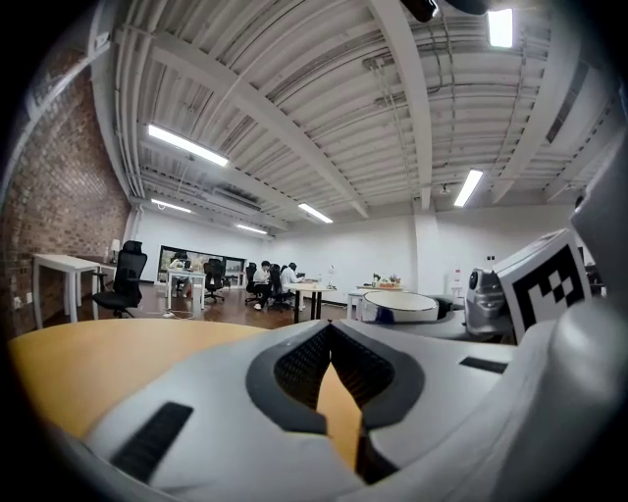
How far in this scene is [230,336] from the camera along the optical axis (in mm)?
435

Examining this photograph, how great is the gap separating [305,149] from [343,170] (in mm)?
996

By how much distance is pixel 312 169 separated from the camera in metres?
2.498

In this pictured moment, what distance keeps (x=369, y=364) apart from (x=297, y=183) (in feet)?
10.880

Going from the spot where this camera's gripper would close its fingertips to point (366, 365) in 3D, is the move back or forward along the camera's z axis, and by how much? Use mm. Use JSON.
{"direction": "back", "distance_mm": 45}

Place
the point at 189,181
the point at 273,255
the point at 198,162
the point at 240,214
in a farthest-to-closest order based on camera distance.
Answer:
the point at 273,255
the point at 240,214
the point at 189,181
the point at 198,162

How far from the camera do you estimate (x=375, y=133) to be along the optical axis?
1.681 m

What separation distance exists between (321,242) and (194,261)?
12.654 feet

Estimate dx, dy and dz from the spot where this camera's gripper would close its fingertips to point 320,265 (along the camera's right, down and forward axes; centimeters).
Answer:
(-5.9, 43.8, 421.5)

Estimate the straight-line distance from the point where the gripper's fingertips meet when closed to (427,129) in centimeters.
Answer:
224.2

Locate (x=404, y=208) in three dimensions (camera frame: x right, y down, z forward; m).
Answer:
(2.192, -1.071, 3.575)

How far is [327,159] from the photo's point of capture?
2.208 metres

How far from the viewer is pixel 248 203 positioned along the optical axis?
3455 millimetres

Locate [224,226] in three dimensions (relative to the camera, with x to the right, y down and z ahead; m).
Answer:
(-3.035, -0.671, 4.083)

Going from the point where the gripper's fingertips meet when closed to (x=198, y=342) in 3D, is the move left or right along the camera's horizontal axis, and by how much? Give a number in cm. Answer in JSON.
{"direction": "left", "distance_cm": 39.9}

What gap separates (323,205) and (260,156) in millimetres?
2083

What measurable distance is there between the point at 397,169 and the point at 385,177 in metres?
0.337

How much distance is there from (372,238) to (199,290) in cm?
483.5

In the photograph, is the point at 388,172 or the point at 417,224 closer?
the point at 388,172

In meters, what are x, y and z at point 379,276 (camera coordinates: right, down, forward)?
(1.250, 0.625, 3.098)

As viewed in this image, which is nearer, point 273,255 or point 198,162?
point 198,162

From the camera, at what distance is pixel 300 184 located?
303.2 cm

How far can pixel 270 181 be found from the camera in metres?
2.905

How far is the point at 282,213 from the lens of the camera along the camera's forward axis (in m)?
4.454

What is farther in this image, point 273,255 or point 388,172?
point 273,255

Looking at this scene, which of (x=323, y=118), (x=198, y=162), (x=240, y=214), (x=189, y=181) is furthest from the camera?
(x=240, y=214)

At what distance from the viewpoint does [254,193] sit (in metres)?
2.875
